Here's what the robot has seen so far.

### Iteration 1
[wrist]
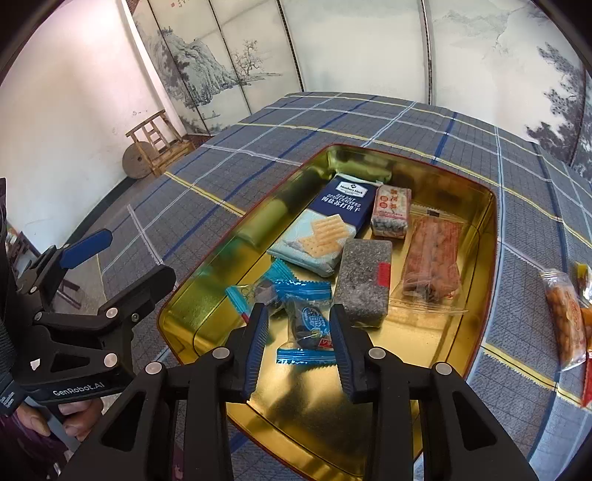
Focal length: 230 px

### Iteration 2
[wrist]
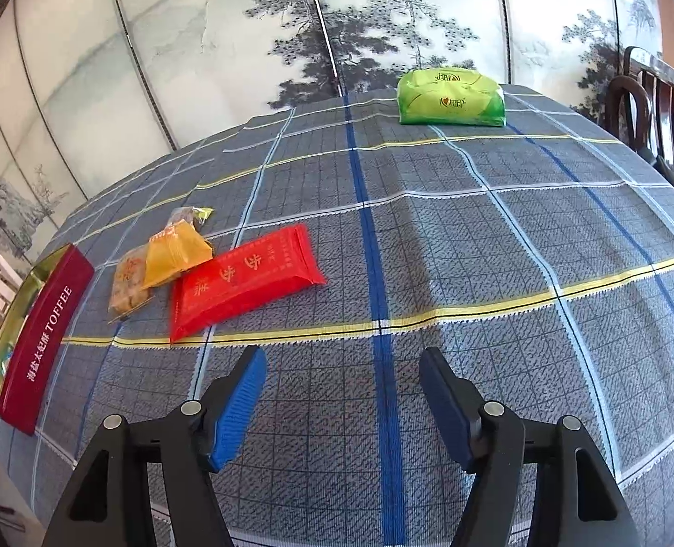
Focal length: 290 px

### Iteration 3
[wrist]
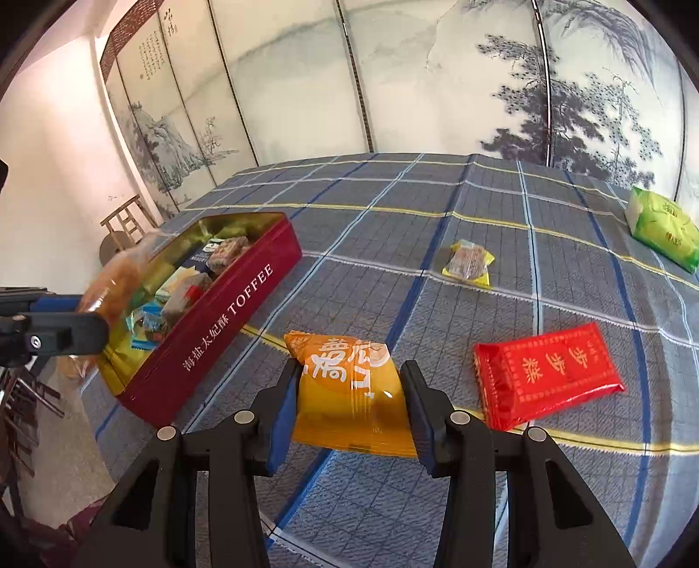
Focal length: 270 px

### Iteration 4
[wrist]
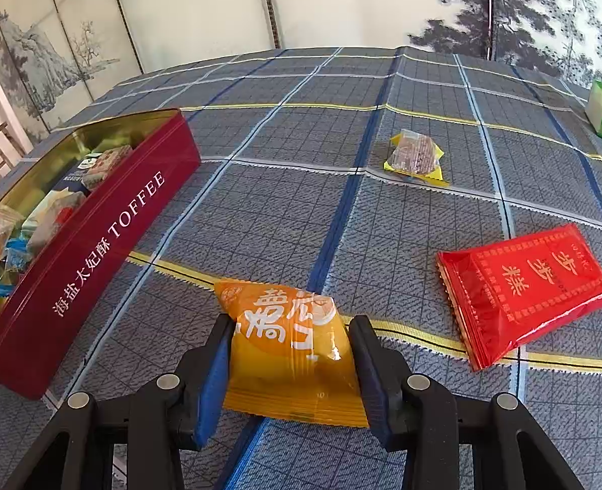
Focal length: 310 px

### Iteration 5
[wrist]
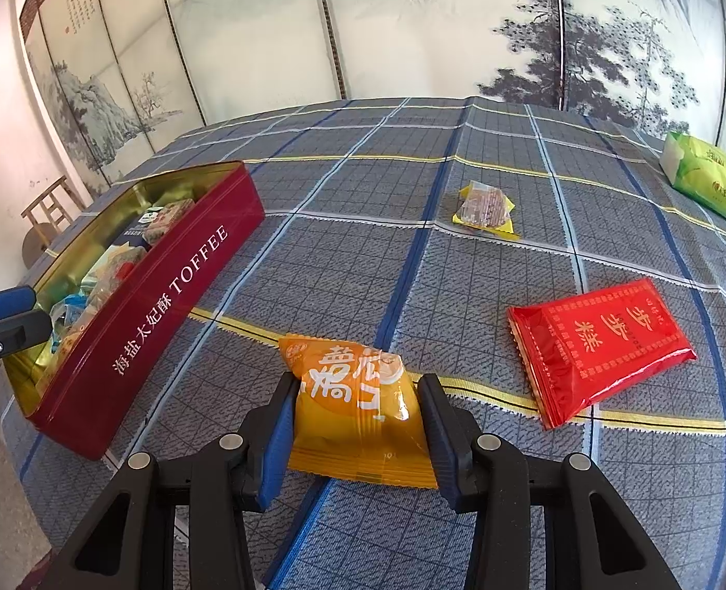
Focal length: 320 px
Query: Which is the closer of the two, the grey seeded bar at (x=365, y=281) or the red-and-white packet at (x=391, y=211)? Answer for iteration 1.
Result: The grey seeded bar.
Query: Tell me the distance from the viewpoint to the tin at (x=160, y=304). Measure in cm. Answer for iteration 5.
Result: Around 16.1 cm.
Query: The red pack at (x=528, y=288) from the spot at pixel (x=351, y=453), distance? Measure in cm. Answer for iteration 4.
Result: Around 10.6 cm.
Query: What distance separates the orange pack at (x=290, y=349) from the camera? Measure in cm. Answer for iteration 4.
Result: Around 9.5 cm.
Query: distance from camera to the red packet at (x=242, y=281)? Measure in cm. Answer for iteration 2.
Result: Around 17.2 cm.
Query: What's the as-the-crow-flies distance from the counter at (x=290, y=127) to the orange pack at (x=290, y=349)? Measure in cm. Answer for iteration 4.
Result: Around 22.4 cm.
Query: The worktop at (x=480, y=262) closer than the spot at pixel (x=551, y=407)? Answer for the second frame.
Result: No.
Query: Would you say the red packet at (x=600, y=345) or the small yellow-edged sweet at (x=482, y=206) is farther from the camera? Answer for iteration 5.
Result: The small yellow-edged sweet.
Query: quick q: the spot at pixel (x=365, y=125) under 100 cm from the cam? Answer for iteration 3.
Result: Yes.
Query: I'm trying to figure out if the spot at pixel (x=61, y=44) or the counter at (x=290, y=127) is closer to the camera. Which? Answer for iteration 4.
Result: The counter at (x=290, y=127).
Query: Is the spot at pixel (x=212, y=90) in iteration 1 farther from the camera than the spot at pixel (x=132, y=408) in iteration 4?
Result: Yes.
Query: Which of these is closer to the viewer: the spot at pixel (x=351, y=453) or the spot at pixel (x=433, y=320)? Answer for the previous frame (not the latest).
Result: The spot at pixel (x=351, y=453).
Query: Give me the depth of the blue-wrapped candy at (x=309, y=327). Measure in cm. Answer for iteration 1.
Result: Around 13.4 cm.
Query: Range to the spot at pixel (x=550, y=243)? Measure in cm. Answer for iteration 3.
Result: Around 22.4 cm.
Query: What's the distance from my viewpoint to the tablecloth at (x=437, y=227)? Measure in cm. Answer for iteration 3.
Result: Around 27.9 cm.
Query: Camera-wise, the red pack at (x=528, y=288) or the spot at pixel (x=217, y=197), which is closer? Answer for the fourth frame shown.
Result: The red pack at (x=528, y=288).
